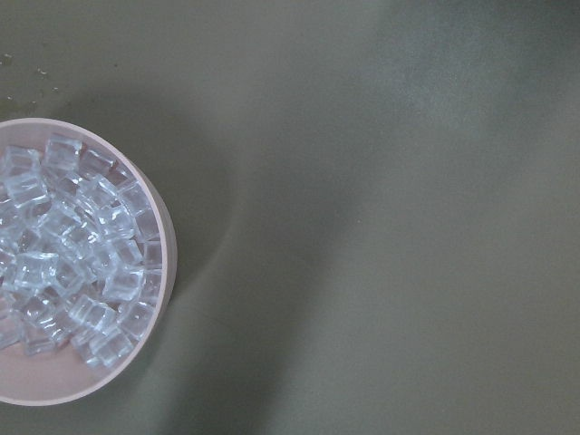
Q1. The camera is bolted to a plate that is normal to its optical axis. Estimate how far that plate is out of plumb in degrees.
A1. 84

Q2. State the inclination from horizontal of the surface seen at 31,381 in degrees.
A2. 78

